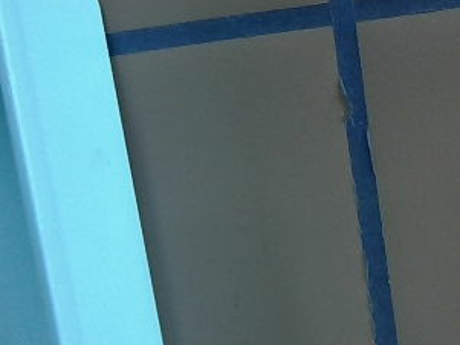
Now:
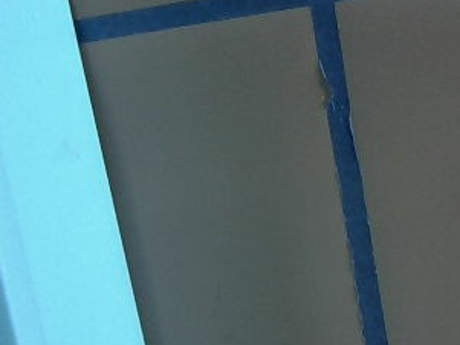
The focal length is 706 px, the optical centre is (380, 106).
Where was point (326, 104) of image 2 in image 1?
[345, 120]
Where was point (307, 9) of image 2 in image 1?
[330, 29]
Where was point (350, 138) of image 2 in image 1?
[367, 152]
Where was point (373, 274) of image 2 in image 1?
[386, 283]
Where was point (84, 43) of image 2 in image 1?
[115, 56]
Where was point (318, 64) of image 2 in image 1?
[338, 81]
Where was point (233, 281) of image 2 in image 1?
[250, 288]
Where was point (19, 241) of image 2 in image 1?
[62, 244]
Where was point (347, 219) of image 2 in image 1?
[362, 230]
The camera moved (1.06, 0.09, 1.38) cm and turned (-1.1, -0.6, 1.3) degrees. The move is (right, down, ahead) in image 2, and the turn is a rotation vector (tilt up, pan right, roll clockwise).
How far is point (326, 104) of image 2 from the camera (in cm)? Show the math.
In image 1: (345, 120)
Lens distortion: small
With the camera's turn undone = (345, 120) rotated by (1.1, 0.6, -1.3) degrees = (353, 107)
Shift in x = 353 - 326 = 27 px
Pixels from centre = 353 - 380 = -27 px
Depth = (focal length * move right - pixels from centre * move ahead) / shift = (706 * 1.06 - (-27) * 1.38) / 27 = (748.36 - (-37.26)) / 27 = 785.62 / 27 = 29.1 cm
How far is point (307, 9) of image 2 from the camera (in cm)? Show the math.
In image 1: (330, 29)
Lens distortion: small
With the camera's turn undone = (330, 29) rotated by (1.1, 0.6, -1.3) degrees = (335, 16)
Shift in x = 335 - 307 = 28 px
Pixels from centre = 335 - 380 = -45 px
Depth = (focal length * move right - pixels from centre * move ahead) / shift = (706 * 1.06 - (-45) * 1.38) / 28 = (748.36 - (-62.1)) / 28 = 810.46 / 28 = 28.9 cm
